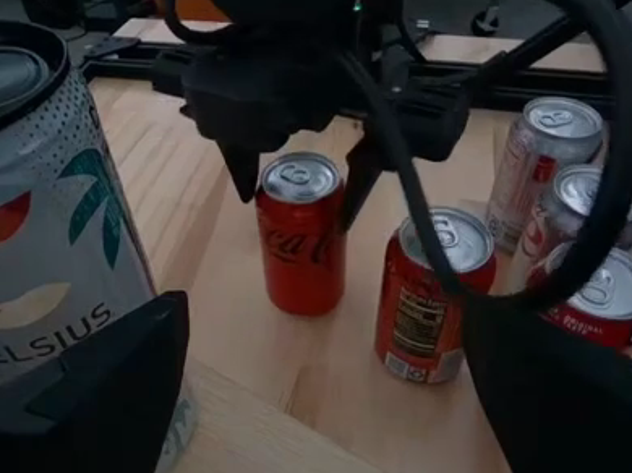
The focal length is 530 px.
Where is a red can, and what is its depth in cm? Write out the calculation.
Position in the image: (302, 183)
Edges: (260, 235), (340, 233)
Span in pixels = √((340 − 260)² + (235 − 233)²) = 80 px
Physical span ≈ 5.5 cm
Distance = focal length × physical span ÷ span in pixels = 530 × 5.5 ÷ 80 = 36.4 cm
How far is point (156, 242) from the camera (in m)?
0.488
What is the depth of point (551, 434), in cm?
7.8
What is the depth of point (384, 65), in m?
0.261
